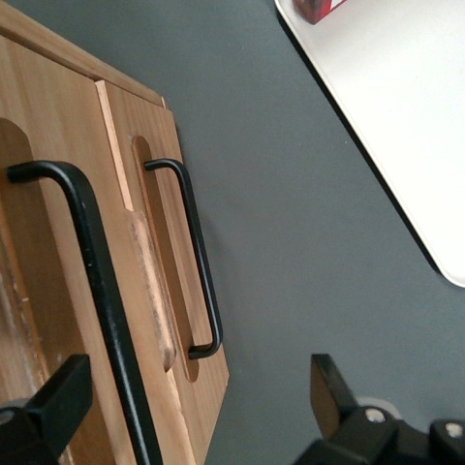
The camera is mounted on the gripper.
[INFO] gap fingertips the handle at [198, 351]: 16.8cm
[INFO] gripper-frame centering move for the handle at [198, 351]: left by 1.0cm / down by 6.7cm
